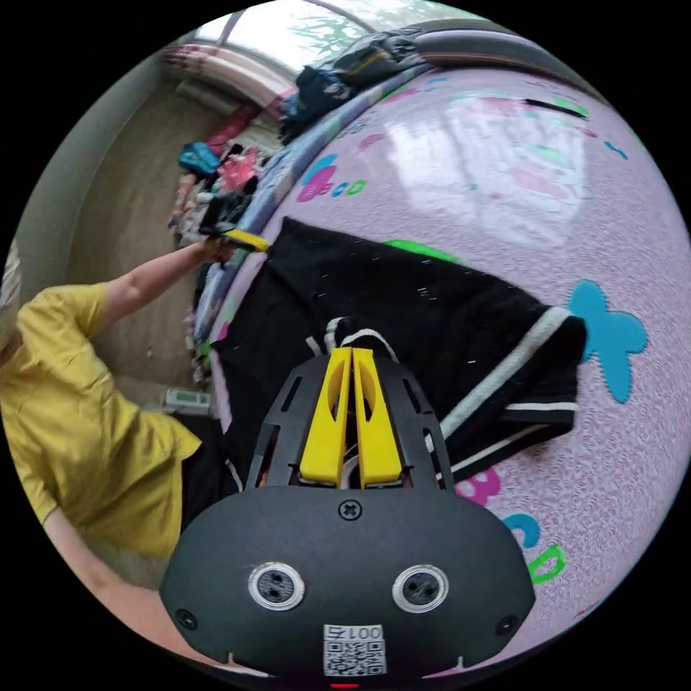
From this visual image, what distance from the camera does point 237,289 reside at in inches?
21.89

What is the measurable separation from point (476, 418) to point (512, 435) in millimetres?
31

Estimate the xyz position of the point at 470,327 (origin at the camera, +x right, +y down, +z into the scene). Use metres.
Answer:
(0.095, -0.020, 0.144)

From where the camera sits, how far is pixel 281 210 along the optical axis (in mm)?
486

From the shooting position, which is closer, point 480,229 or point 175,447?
point 480,229

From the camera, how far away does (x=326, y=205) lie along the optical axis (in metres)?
0.325

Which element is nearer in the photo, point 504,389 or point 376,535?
point 376,535

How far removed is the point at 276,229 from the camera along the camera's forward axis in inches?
18.47

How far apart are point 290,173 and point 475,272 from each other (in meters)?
0.641

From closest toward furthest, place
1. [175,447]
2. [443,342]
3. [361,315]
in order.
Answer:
[443,342] → [361,315] → [175,447]

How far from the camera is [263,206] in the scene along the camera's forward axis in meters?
0.498

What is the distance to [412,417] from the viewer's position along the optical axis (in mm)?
76

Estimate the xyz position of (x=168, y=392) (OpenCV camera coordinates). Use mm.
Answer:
(-2360, 513, 2031)

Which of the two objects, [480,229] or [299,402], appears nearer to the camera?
[299,402]

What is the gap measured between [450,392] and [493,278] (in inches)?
3.92

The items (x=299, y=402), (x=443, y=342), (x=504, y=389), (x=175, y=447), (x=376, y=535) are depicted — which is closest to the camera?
(x=376, y=535)

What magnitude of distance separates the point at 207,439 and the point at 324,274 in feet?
1.531

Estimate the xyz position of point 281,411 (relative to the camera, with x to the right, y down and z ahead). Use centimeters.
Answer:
(-2.7, 2.4, 7.9)

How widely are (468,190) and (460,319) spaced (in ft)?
0.500

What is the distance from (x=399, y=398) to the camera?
0.085 m

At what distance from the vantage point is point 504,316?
0.125 m

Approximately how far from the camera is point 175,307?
210.2cm

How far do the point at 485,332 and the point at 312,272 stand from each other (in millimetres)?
240
